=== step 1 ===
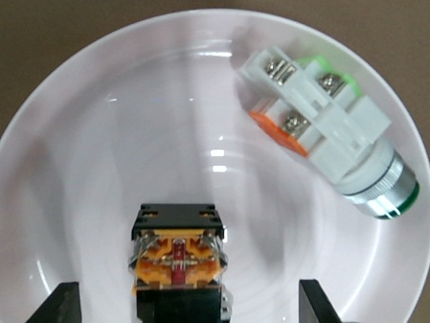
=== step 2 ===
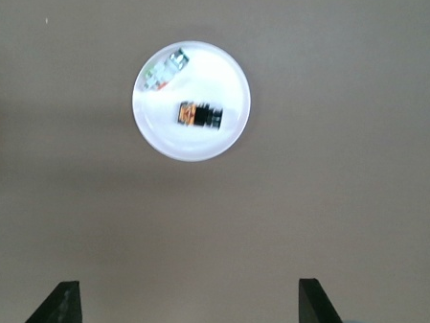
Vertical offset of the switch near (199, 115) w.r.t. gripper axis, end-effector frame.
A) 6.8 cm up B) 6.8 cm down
A

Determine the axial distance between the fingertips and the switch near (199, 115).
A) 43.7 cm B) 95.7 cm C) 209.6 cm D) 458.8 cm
A

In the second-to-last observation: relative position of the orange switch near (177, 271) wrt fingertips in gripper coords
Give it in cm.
0.3 cm to the left, 1.9 cm up and 2.5 cm back

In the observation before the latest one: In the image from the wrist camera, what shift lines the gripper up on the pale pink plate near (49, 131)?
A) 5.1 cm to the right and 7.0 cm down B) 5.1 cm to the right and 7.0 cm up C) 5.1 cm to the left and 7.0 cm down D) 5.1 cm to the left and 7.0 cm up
D

